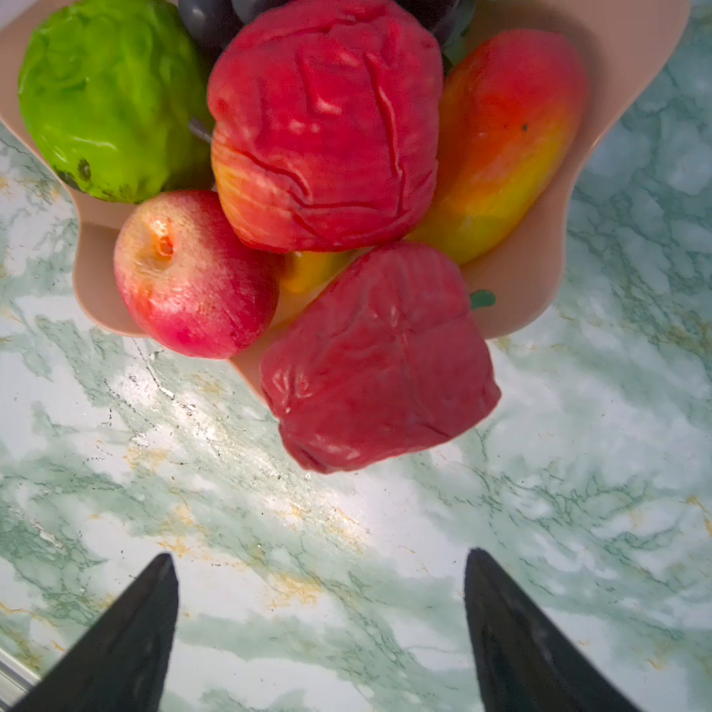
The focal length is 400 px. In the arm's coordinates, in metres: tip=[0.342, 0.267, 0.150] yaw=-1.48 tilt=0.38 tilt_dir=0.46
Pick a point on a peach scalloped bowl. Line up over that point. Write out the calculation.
Peach scalloped bowl: pixel (635, 81)
Going straight down, the gripper lands at: (346, 409)
Gap right in the picture ≈ 0.098 m
Gap up in the picture ≈ 0.128 m
Picture right, in the arm's axes = (cos(yaw), sin(yaw)) = (cos(-1.48), sin(-1.48)) = (0.091, -0.996)
Picture up, in the arm's axes = (-sin(yaw), cos(yaw)) = (0.996, 0.091)
Move = gap right × picture right + gap up × picture up = 0.098 × (0.091, -0.996) + 0.128 × (0.996, 0.091) = (0.136, -0.086) m
New position = tip + move = (0.342, 0.267) + (0.136, -0.086) = (0.478, 0.181) m
Length of the move = √(0.136² + (-0.086)²) = 0.161 m
Already lined up (within 0.02 m)? 0.161 ≥ 0.02, so no
